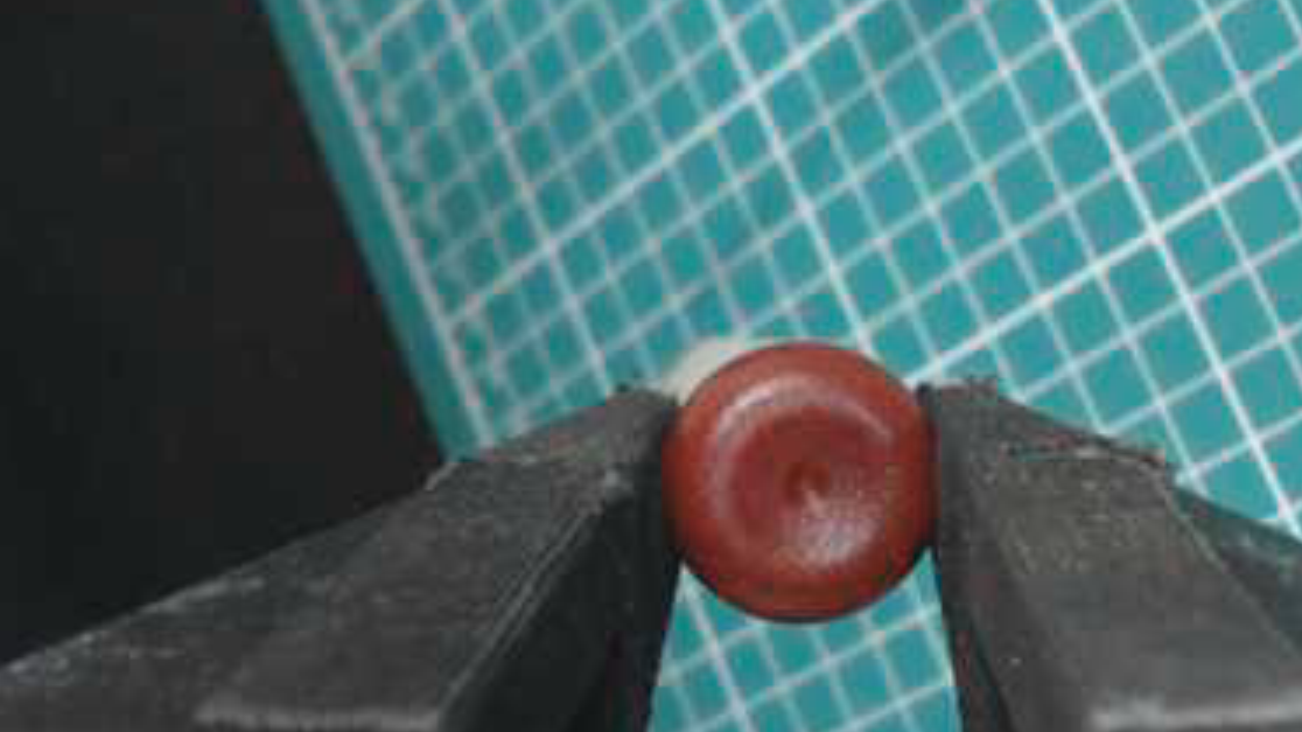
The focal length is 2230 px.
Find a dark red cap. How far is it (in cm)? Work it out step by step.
Position in the image: (799, 481)
Edge pixels: (798, 341), (798, 621)
Size in pixels = 621 - 341 = 280 px
Physical size ~ 1.8 cm
Distance from the camera = focal length * physical size / size in pixels = 2230 * 1.8 / 280 = 14.3 cm
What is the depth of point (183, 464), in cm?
42.5
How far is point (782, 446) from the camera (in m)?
0.14
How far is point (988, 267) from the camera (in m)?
0.31
